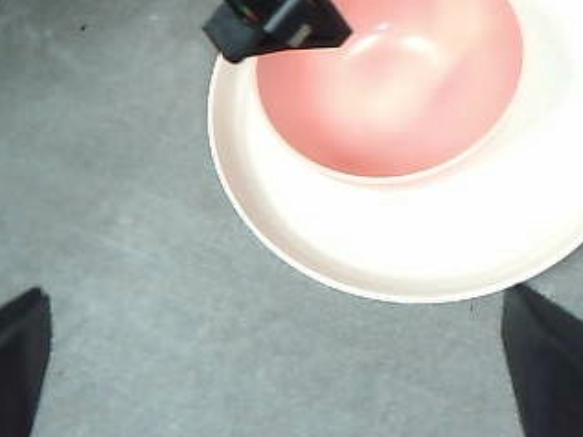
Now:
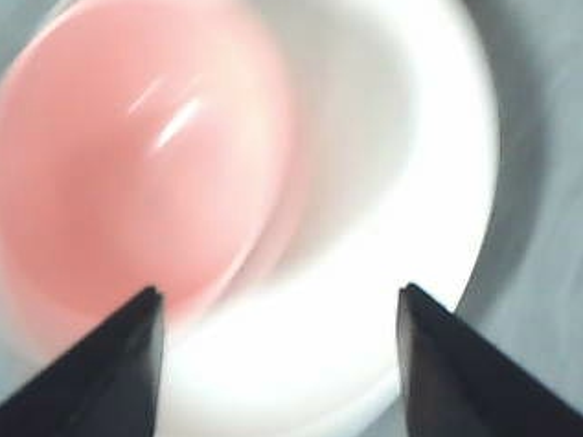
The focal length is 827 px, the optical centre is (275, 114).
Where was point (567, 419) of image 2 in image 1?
on the gripper
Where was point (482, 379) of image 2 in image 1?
on the gripper
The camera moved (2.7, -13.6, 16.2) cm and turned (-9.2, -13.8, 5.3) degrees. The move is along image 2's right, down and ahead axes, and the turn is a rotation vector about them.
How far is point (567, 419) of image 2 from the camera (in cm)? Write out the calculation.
In image 1: it moves with the camera, so can't triangulate
Estimated depth ≈ 8.4 cm
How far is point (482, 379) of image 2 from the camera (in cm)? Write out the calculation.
In image 1: it moves with the camera, so can't triangulate
Estimated depth ≈ 9.2 cm
